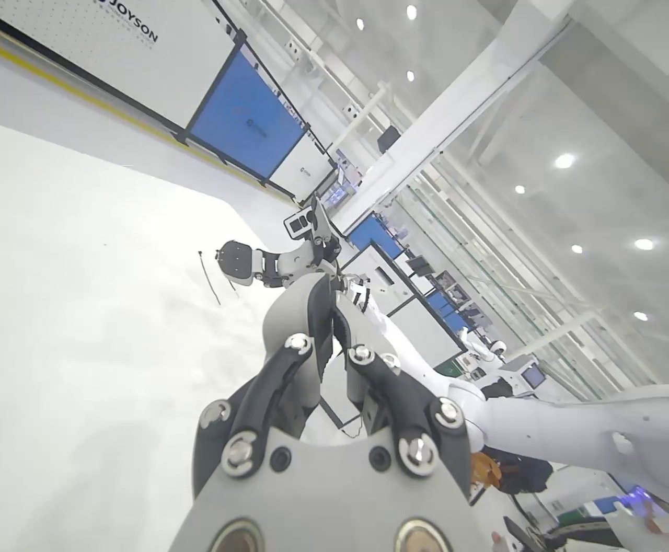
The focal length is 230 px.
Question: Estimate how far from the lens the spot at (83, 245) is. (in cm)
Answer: approximately 29 cm

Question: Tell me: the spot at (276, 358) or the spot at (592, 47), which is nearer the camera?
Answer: the spot at (276, 358)

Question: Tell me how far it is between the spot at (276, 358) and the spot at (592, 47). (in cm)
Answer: approximately 359 cm

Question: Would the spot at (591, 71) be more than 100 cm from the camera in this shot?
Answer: yes

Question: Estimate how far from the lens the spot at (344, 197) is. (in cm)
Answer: approximately 318 cm

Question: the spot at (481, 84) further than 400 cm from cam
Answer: no

